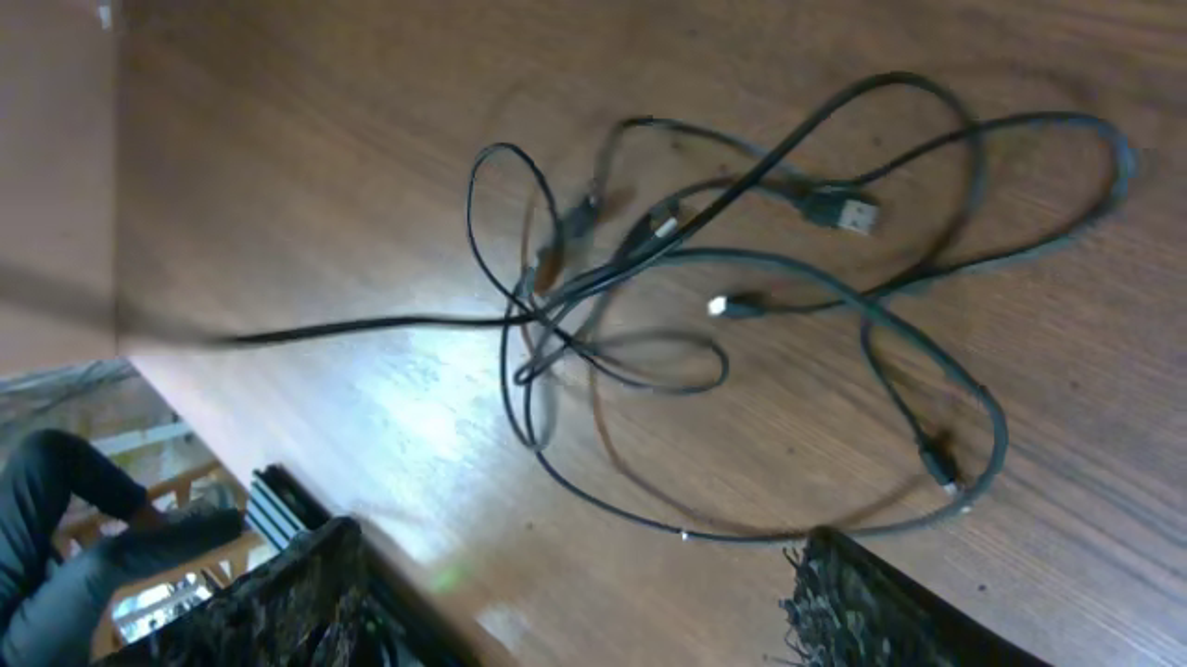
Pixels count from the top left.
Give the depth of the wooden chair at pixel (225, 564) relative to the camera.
I'd say 176 centimetres.
